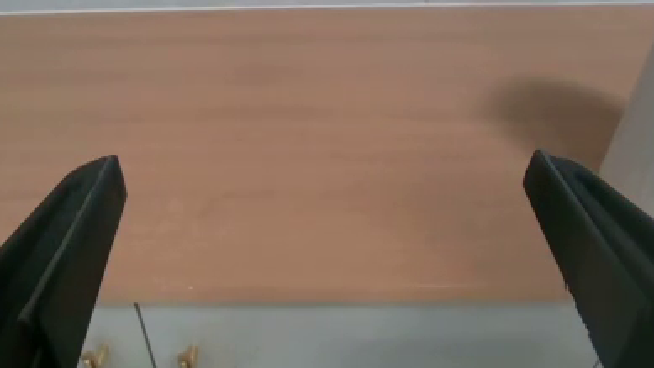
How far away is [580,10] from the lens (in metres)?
0.886

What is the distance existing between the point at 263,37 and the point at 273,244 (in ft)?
1.427

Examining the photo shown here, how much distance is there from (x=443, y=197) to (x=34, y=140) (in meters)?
0.403

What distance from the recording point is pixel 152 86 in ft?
2.081

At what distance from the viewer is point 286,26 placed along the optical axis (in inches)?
31.91

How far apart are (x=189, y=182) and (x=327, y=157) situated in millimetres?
131

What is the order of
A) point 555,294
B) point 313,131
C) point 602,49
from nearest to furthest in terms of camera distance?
point 555,294 → point 313,131 → point 602,49

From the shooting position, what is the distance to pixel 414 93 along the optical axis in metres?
0.636

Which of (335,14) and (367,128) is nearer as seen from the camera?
(367,128)

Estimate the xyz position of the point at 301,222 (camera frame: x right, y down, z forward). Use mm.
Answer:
(-22, 31, 443)

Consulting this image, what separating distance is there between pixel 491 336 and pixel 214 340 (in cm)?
22.3

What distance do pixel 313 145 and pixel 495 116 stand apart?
202 mm

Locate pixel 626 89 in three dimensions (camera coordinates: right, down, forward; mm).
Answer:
(342, -108, 654)

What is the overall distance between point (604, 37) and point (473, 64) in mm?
224

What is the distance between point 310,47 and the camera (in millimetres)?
739

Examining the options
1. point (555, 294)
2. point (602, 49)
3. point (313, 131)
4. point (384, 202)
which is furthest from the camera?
point (602, 49)

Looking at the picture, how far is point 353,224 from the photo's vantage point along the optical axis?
44.3cm

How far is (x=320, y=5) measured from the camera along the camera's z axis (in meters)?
0.880

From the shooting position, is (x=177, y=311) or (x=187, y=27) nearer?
(x=177, y=311)

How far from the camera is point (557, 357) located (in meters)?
0.477

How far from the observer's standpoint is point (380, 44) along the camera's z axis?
0.755m

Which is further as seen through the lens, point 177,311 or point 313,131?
point 313,131

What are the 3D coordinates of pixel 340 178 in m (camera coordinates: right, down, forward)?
(0.010, -0.005, 0.495)
